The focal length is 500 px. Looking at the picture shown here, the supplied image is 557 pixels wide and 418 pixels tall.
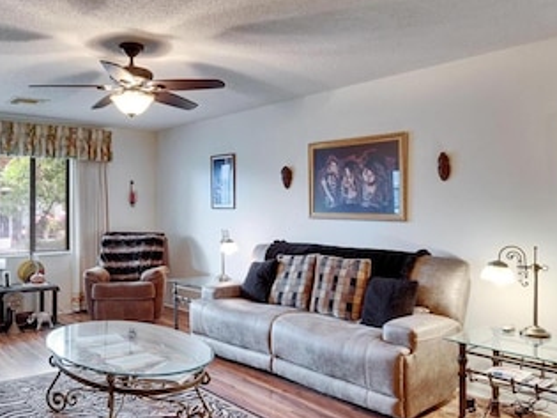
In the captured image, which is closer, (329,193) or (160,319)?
(329,193)

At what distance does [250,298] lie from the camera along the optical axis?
460 cm

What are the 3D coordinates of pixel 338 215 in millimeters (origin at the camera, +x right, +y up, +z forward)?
(512, -60, 4685)

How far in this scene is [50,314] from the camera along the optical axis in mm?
5524

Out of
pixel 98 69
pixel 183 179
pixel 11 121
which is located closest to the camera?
pixel 98 69

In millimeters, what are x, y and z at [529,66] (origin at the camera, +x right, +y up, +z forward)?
(1615, 933, 3600)

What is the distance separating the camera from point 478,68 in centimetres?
384

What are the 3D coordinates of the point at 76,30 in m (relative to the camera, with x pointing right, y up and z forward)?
(-1.21, 1.06, 2.87)

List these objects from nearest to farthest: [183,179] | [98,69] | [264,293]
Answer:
[98,69]
[264,293]
[183,179]

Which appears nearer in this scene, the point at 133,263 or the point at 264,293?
the point at 264,293

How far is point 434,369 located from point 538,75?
6.67 feet

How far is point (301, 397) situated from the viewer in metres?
3.62

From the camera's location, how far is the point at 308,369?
369 cm

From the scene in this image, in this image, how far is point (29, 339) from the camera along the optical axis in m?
4.77

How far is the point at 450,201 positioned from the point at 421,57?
3.53ft

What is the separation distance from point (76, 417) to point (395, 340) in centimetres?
209

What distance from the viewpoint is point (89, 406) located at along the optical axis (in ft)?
10.5

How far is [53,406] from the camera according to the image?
123 inches

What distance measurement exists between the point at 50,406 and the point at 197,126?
3.91 metres

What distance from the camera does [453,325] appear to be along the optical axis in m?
3.63

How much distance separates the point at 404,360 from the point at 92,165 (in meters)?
4.60

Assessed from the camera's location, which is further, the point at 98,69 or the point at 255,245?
the point at 255,245

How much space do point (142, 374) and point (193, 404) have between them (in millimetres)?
832
